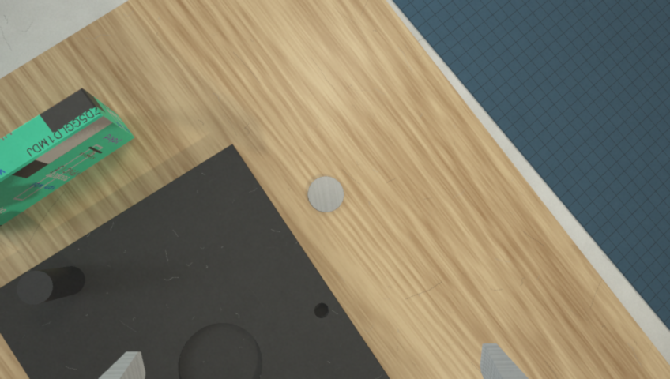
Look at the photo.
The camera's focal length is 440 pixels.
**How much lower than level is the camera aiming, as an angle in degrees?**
81°

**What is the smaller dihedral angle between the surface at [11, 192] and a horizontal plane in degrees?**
90°

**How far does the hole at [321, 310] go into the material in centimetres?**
0.5 cm

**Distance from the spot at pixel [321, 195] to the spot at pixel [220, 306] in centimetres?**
7.6 cm

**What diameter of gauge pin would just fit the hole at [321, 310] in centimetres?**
0.7 cm

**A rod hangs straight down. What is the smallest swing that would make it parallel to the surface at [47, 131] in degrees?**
90°

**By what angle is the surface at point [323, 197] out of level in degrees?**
0°

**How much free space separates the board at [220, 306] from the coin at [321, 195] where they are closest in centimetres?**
1.7 cm

